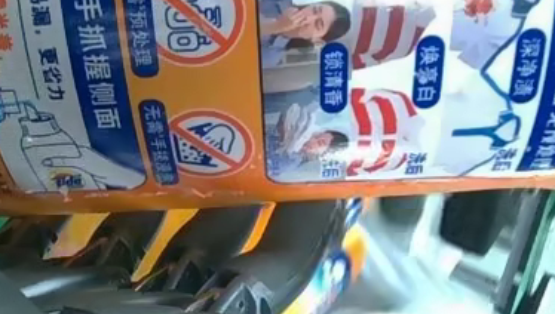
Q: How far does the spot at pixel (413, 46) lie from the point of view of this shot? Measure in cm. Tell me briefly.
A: In this image, the depth of the spot at pixel (413, 46) is roughly 10.1 cm.
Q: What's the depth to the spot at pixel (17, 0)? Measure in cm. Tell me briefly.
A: Seen from the camera, the spot at pixel (17, 0) lies at a depth of 9.5 cm.
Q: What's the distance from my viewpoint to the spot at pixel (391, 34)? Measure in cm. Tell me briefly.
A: The camera is separated from the spot at pixel (391, 34) by 10.0 cm.
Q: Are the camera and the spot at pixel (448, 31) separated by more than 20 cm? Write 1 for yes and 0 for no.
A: 0
